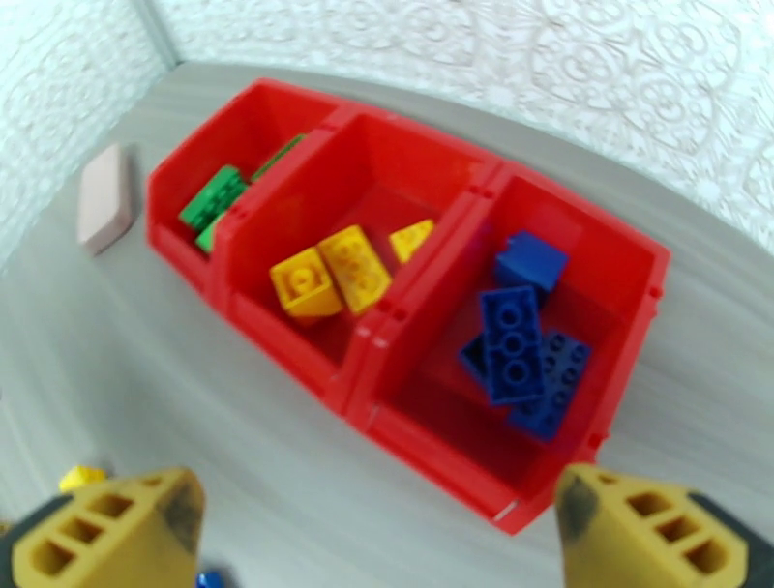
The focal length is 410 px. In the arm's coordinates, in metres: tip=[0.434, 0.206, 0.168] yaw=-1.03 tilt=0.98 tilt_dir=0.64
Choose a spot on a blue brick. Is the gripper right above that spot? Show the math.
Blue brick: at (512, 325)
Spot straight below the gripper: (426, 496)
Gap right in the picture ≈ 0.055 m
Gap up in the picture ≈ 0.092 m
Picture right, in the arm's axes = (cos(yaw), sin(yaw)) = (cos(-1.03), sin(-1.03)) = (0.515, -0.857)
Picture up, in the arm's axes = (-sin(yaw), cos(yaw)) = (0.857, 0.515)
Move = gap right * picture right + gap up * picture up = 0.055 * (0.515, -0.857) + 0.092 * (0.857, 0.515) = (0.107, 0.000) m
Goal = tip + move = (0.434, 0.206) + (0.107, 0.000) = (0.541, 0.206) m
Distance to move = sqrt(0.107^2 + 0.000^2) = 0.107 m
Lined up (within 0.02 m)? 0.107 >= 0.02, so no
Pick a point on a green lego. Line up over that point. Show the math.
Green lego: at (226, 185)
Spot straight below the gripper: (426, 496)
Gap right in the picture ≈ -0.158 m
Gap up in the picture ≈ 0.243 m
Picture right, in the arm's axes = (cos(yaw), sin(yaw)) = (cos(-1.03), sin(-1.03)) = (0.515, -0.857)
Picture up, in the arm's axes = (-sin(yaw), cos(yaw)) = (0.857, 0.515)
Move = gap right * picture right + gap up * picture up = -0.158 * (0.515, -0.857) + 0.243 * (0.857, 0.515) = (0.127, 0.261) m
Goal = tip + move = (0.434, 0.206) + (0.127, 0.261) = (0.561, 0.467) m
Distance to move = sqrt(0.127^2 + 0.261^2) = 0.290 m
Already lined up (within 0.02 m)? 0.290 >= 0.02, so no
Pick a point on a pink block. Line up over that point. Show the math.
Pink block: at (105, 219)
Spot straight below the gripper: (426, 496)
Gap right in the picture ≈ -0.318 m
Gap up in the picture ≈ 0.240 m
Picture right, in the arm's axes = (cos(yaw), sin(yaw)) = (cos(-1.03), sin(-1.03)) = (0.515, -0.857)
Picture up, in the arm's axes = (-sin(yaw), cos(yaw)) = (0.857, 0.515)
Move = gap right * picture right + gap up * picture up = -0.318 * (0.515, -0.857) + 0.240 * (0.857, 0.515) = (0.042, 0.396) m
Goal = tip + move = (0.434, 0.206) + (0.042, 0.396) = (0.476, 0.602) m
Distance to move = sqrt(0.042^2 + 0.396^2) = 0.398 m
Already lined up (within 0.02 m)? 0.398 >= 0.02, so no
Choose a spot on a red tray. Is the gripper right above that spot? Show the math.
Red tray: at (372, 168)
Spot straight below the gripper: (426, 496)
Gap right in the picture ≈ -0.029 m
Gap up in the picture ≈ 0.246 m
Picture right, in the arm's axes = (cos(yaw), sin(yaw)) = (cos(-1.03), sin(-1.03)) = (0.515, -0.857)
Picture up, in the arm's axes = (-sin(yaw), cos(yaw)) = (0.857, 0.515)
Move = gap right * picture right + gap up * picture up = -0.029 * (0.515, -0.857) + 0.246 * (0.857, 0.515) = (0.196, 0.152) m
Goal = tip + move = (0.434, 0.206) + (0.196, 0.152) = (0.630, 0.358) m
Distance to move = sqrt(0.196^2 + 0.152^2) = 0.248 m
Lined up (within 0.02 m)? 0.248 >= 0.02, so no
